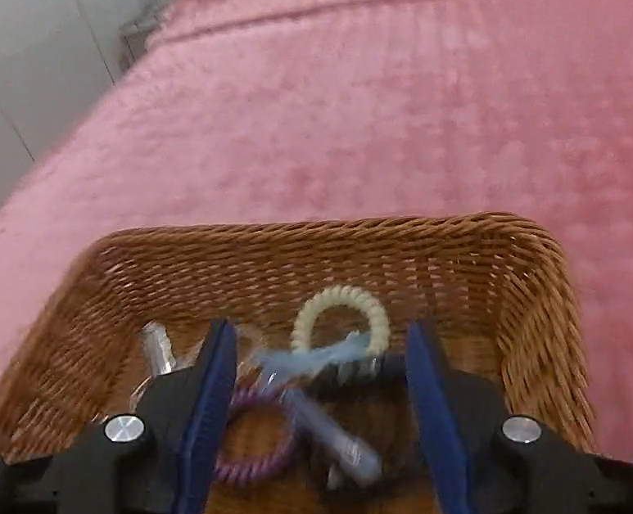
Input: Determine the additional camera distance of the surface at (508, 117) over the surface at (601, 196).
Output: 10.2 cm
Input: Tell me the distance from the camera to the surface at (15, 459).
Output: 22.5 cm
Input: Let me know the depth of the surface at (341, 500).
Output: 19.6 cm
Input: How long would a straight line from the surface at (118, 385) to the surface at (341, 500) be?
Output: 16.9 cm
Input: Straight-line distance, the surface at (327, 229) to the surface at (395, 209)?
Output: 10.9 cm
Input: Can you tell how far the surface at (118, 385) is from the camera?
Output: 29.5 cm
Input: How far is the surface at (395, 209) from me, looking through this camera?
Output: 36.5 cm
